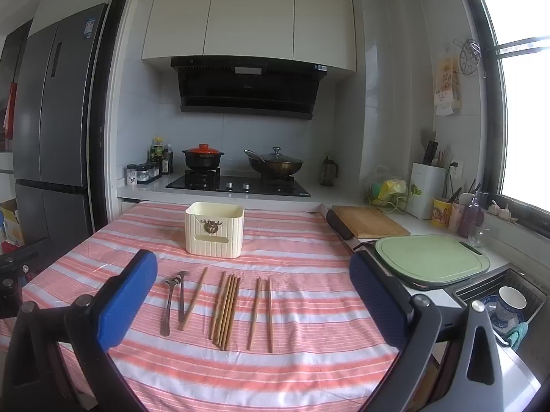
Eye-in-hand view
Question: Which side of the fridge @ (x=65, y=118) do I nudge, right or left, so it ends up closer to the middle of the image?
Answer: left

Question: Which way, left or right, should you tell someone standing in front of the camera and facing it to turn so the wooden board @ (x=366, y=223) is straight ahead?
Answer: left

